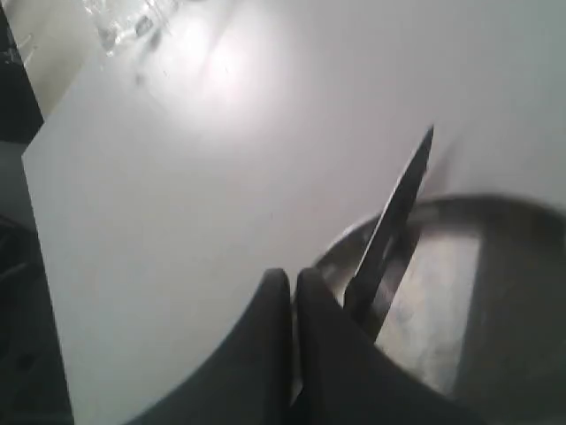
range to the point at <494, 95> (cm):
32
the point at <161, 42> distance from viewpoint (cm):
66
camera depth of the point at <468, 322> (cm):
27
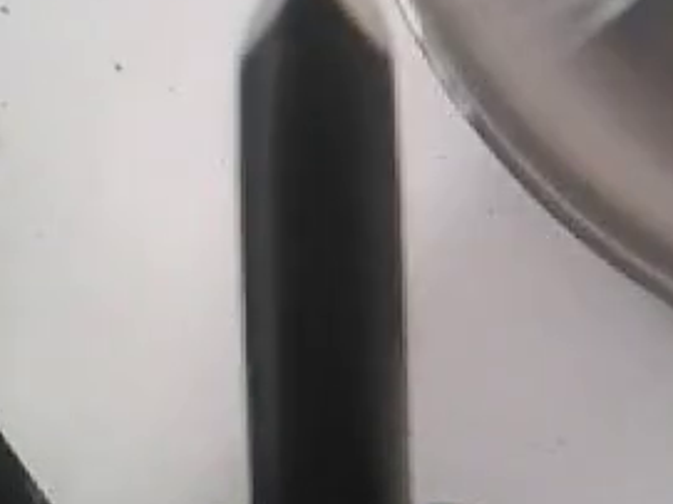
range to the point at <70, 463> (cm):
33
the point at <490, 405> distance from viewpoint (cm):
26
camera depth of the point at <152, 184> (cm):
31
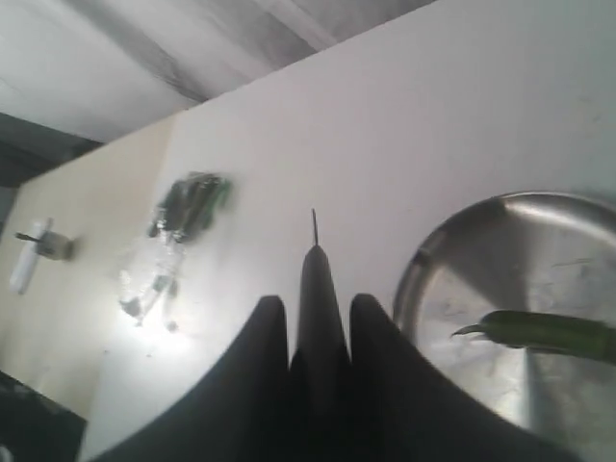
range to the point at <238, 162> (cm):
88
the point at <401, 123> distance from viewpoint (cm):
62
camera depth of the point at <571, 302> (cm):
40
